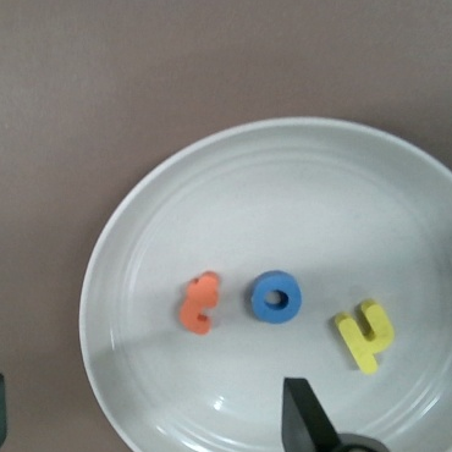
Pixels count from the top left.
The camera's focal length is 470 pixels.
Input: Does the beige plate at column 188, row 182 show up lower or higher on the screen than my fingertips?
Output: Higher
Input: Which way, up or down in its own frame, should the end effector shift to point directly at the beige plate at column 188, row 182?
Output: Up
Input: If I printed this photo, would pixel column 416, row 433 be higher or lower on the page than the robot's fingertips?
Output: Lower
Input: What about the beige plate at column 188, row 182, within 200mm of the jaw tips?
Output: Yes
